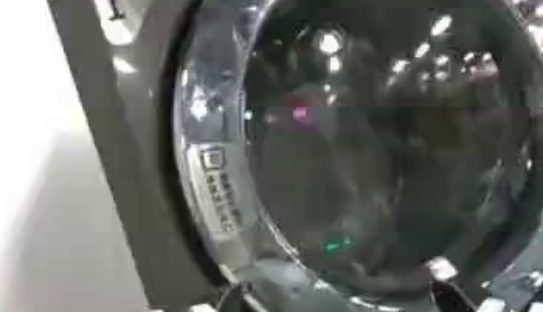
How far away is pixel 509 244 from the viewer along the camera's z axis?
645 mm

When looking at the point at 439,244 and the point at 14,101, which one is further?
the point at 14,101

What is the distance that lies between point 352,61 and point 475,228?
0.927 feet

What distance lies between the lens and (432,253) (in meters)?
0.671

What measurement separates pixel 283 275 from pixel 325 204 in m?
0.124

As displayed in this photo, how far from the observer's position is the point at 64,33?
22.57 inches

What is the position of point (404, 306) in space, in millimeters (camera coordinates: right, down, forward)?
(159, 180, 595)

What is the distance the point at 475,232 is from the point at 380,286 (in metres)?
0.160

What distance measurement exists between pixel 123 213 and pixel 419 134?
38.9 cm

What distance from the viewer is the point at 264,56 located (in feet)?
2.033

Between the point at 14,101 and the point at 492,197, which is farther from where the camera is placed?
the point at 14,101

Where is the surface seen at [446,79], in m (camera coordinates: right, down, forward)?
(0.241, -0.105, 0.689)

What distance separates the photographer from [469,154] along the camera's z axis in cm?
68.5

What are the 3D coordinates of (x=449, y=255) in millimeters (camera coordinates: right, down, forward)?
(241, 134, 670)

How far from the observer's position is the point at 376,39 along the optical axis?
67.7 cm

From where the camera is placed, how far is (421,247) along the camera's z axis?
2.204 ft

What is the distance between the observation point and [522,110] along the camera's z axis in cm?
67.9

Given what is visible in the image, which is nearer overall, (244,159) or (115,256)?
(244,159)

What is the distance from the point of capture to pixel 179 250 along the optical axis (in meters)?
0.557

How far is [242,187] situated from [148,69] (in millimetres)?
161

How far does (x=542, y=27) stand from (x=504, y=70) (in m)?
0.077
